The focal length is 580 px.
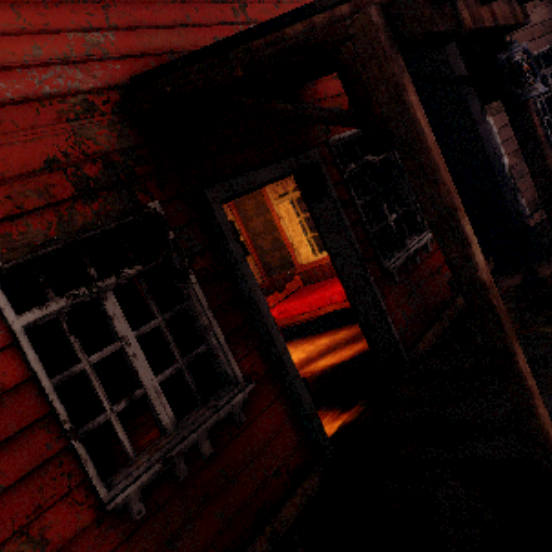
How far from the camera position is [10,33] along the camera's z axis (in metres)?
3.55

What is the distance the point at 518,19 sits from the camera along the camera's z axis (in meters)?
4.30

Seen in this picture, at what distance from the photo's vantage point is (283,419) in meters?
4.48

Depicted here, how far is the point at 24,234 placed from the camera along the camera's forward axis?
3241 millimetres

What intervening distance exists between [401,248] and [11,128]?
4.54 meters

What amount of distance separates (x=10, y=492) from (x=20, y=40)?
2.71 meters

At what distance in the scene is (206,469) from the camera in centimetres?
379

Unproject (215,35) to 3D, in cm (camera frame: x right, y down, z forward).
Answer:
(-56, -209, 519)

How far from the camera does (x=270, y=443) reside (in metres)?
4.32

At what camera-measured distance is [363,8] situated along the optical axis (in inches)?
125

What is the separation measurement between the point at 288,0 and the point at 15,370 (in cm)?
500

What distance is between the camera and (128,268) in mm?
3692

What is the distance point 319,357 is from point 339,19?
16.0ft

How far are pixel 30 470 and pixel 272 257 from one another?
25.0 feet

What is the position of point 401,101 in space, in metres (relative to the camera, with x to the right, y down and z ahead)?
(0.62, -0.88, 3.09)

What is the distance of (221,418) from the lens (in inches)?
155

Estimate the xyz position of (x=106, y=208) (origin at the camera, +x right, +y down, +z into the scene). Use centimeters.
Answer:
(-113, -43, 374)

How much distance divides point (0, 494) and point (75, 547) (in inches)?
20.3
